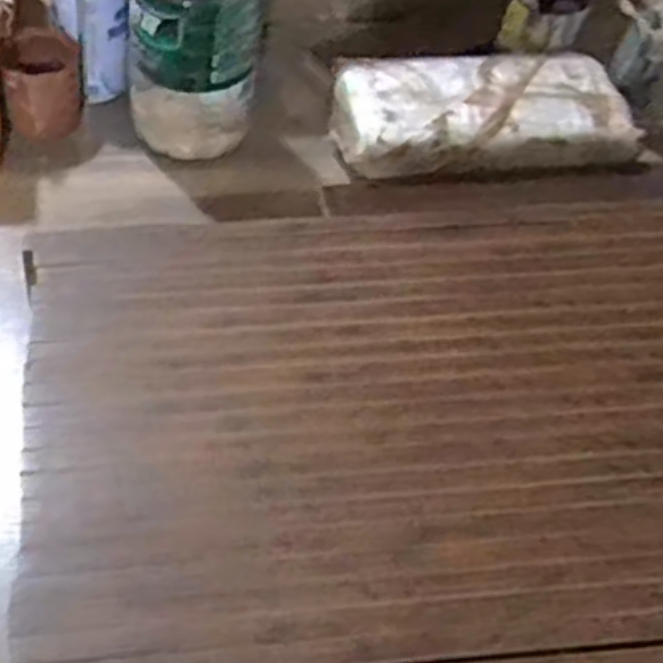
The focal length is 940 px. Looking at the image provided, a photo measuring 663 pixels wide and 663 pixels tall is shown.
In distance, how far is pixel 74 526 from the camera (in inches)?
20.36

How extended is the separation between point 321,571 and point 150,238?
269 mm

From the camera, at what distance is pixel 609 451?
612 millimetres

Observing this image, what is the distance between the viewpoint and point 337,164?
825 millimetres

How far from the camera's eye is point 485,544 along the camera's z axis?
0.56 metres

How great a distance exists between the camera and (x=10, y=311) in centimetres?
63.9

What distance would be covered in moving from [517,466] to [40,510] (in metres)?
0.28

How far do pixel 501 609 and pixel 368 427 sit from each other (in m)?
0.13

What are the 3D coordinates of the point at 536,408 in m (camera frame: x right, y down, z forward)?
(0.124, 0.048, 0.620)

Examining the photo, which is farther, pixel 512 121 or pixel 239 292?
pixel 512 121

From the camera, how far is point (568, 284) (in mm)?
693

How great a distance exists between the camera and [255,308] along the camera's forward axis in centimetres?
63.4

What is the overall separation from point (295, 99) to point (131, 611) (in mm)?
547

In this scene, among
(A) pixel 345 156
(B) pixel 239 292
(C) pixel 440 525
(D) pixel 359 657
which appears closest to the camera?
(D) pixel 359 657

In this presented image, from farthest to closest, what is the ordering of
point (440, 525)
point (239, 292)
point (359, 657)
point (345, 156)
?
point (345, 156) → point (239, 292) → point (440, 525) → point (359, 657)

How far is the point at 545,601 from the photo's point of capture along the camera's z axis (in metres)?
0.54

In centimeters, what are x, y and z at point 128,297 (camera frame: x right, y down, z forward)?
(-13.7, -2.3, 62.3)

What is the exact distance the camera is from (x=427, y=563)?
540 mm

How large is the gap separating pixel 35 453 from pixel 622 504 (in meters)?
0.35

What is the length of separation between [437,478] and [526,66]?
0.43 m

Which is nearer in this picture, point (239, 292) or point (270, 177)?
point (239, 292)

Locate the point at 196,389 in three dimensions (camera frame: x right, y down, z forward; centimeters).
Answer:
(-8.5, 3.6, 58.5)

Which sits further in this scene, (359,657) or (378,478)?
(378,478)
